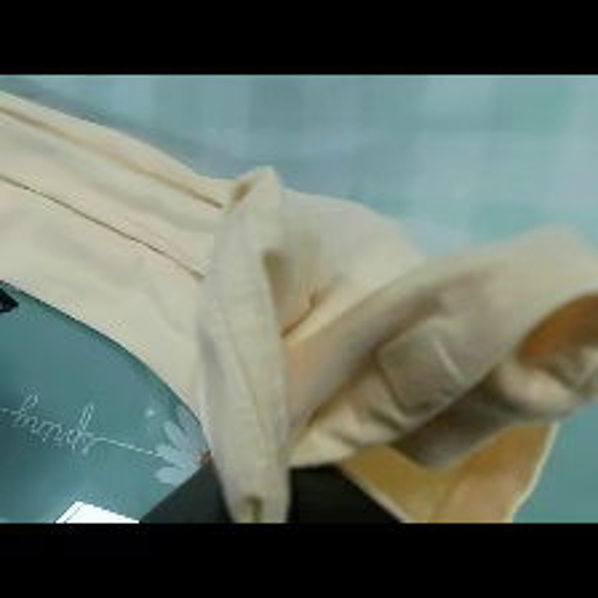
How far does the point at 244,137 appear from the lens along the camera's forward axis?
417mm

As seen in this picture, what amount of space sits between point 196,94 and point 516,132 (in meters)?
0.214

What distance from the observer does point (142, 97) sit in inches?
17.66

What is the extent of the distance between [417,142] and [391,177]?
0.99 inches

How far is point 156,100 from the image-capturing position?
1.457ft

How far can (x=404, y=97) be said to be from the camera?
0.367m

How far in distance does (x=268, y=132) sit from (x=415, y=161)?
0.332 feet

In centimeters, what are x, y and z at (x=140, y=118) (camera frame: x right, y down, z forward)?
(-8.8, -15.8, 45.2)

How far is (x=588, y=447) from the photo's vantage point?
35.0cm

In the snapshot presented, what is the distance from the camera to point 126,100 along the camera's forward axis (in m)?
0.455

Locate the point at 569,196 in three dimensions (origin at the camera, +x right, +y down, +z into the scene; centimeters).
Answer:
(17.0, -7.5, 33.7)

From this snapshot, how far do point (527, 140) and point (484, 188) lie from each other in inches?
1.29

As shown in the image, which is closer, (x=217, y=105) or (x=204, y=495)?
(x=204, y=495)

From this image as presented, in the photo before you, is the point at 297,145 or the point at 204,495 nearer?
the point at 204,495

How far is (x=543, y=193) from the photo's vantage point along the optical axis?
0.343 metres

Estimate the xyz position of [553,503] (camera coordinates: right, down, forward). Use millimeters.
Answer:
(173, 101, 361)

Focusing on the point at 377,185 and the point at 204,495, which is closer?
the point at 204,495

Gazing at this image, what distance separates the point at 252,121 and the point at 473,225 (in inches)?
6.39

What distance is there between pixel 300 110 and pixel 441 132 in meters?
0.093

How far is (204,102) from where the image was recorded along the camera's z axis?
0.428 meters

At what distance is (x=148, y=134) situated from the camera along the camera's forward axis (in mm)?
450
